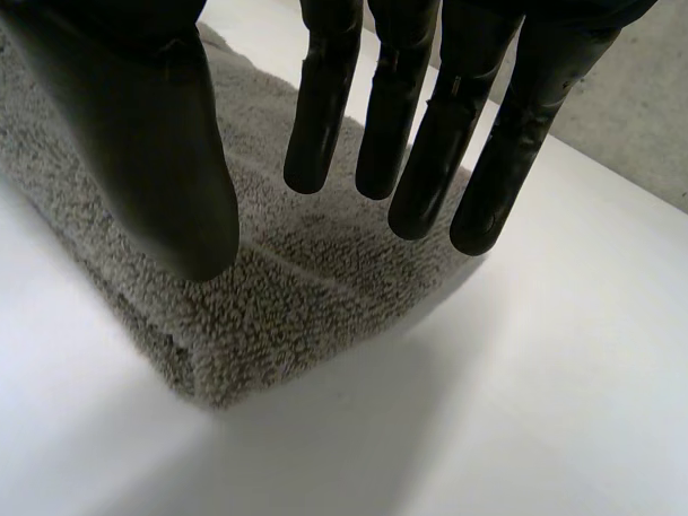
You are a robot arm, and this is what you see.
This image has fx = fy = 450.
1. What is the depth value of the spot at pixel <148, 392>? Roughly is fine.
I'd estimate 26 centimeters.
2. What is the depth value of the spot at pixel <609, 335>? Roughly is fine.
I'd estimate 38 centimeters.
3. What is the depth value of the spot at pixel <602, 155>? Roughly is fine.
I'd estimate 61 centimeters.
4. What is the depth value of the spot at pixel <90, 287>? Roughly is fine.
I'd estimate 29 centimeters.
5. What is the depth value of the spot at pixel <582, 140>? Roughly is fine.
I'd estimate 62 centimeters.
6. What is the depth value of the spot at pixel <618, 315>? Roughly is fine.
I'd estimate 40 centimeters.
